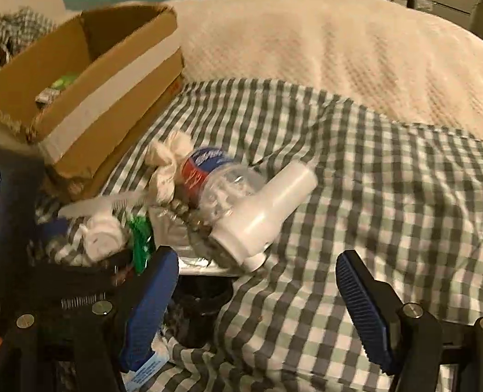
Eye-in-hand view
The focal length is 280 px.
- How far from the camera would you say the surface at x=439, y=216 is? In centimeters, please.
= 19.2
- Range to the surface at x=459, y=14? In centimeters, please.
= 113.6
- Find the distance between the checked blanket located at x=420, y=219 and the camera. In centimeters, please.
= 20.1
